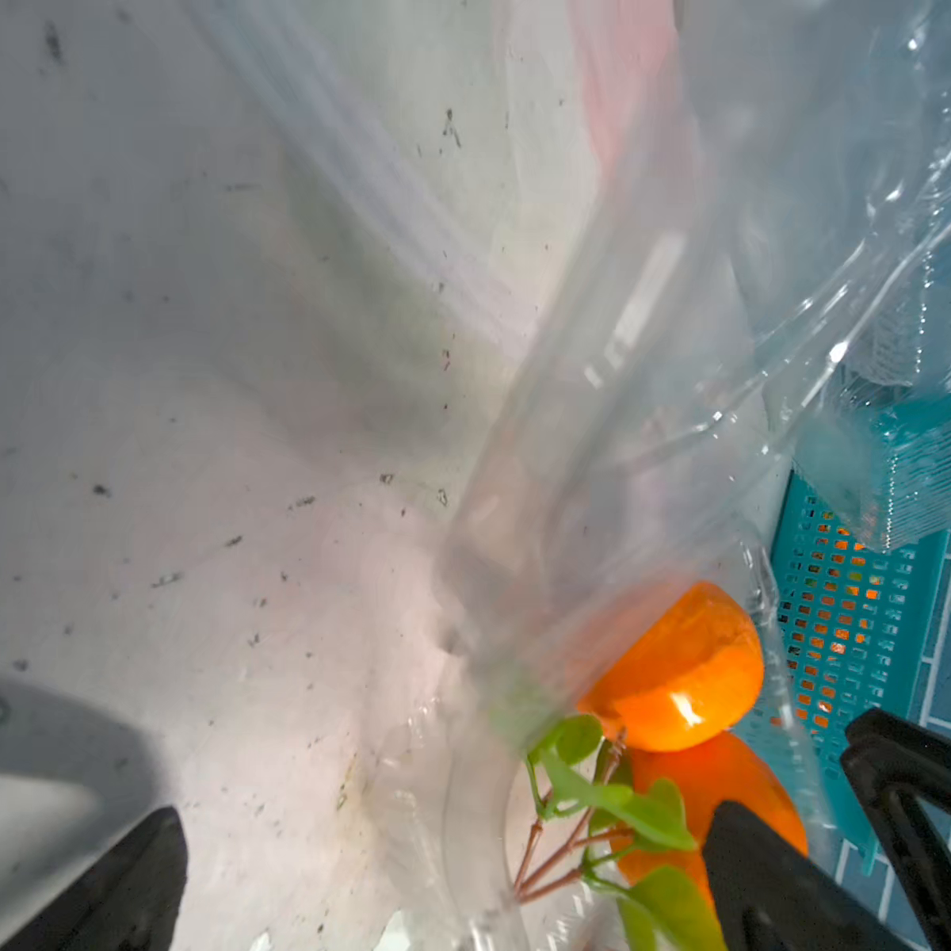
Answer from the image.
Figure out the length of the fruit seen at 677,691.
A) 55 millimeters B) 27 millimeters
A)
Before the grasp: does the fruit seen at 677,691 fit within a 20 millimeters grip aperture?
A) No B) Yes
A)
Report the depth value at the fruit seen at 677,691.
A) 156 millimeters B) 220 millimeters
A)
